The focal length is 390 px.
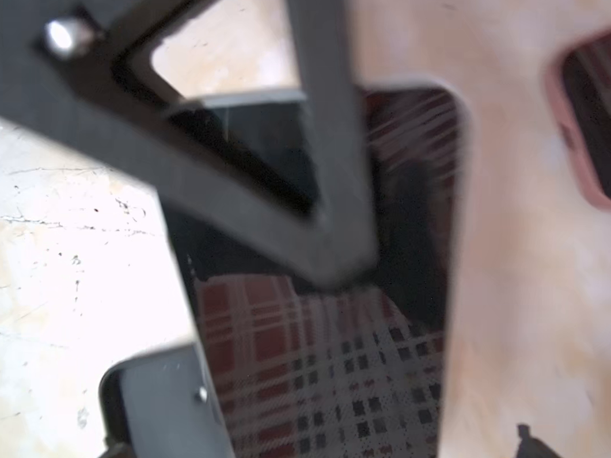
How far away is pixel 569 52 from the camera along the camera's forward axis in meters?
0.172

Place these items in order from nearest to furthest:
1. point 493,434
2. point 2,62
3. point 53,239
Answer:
1. point 2,62
2. point 493,434
3. point 53,239

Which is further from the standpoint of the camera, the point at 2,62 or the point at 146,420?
the point at 146,420

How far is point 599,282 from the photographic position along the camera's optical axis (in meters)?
0.172

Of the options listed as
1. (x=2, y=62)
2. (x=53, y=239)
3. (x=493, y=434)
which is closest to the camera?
(x=2, y=62)

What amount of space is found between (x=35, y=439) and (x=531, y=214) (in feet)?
0.837

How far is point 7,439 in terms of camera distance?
0.607 feet

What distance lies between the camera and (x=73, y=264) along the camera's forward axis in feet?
0.619

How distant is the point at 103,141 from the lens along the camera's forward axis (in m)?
0.065

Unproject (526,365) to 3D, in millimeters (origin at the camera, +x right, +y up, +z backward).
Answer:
(103, -60, -171)

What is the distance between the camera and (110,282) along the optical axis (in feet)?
0.613

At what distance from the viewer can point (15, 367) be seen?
0.614 ft

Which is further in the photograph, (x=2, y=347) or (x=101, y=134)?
(x=2, y=347)

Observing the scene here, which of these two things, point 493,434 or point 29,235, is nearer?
point 493,434

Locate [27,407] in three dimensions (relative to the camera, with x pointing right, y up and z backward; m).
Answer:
(-0.132, -0.080, -0.186)

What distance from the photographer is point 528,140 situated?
0.588 ft

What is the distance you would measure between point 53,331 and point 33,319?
0.011 metres

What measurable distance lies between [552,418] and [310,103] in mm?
183

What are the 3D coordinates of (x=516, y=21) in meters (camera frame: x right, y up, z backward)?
(0.100, 0.091, -0.183)

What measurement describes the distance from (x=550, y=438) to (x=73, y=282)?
23.4 cm

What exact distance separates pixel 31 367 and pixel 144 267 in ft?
0.231

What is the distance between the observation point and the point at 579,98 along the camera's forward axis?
0.170 m

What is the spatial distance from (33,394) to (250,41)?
189 millimetres
